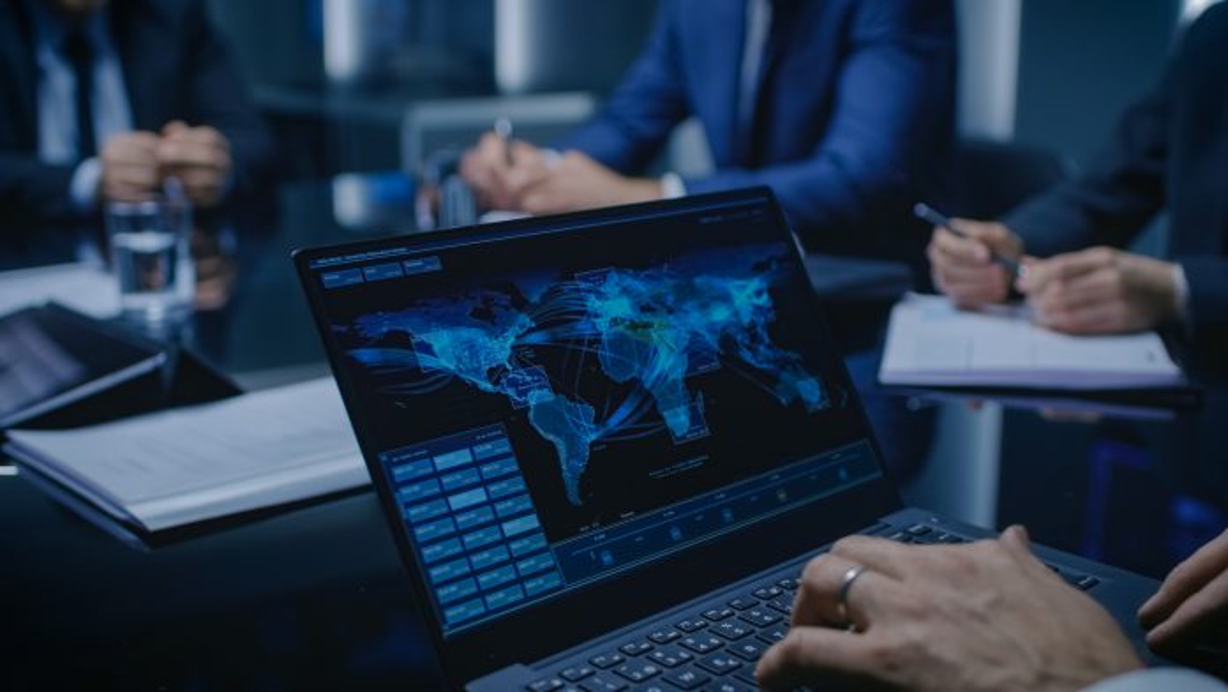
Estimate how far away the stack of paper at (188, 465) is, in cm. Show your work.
Edge pixels: (4, 451), (340, 394)
Real size ≈ 25.6 cm
Size in pixels = √((340 - 4)² + (451 - 394)²) = 341 px
Focal length ≈ 1200 px
Distance from the camera = focal length · real size / size in pixels = 1200 · 25.6 / 341 = 90.1 cm
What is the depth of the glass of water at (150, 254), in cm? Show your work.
Edge pixels: (150, 200), (150, 323)
Real size ≈ 15.2 cm
Size in pixels = 323 - 200 = 123 px
Distance from the camera = focal length · real size / size in pixels = 1200 · 15.2 / 123 = 148.3 cm
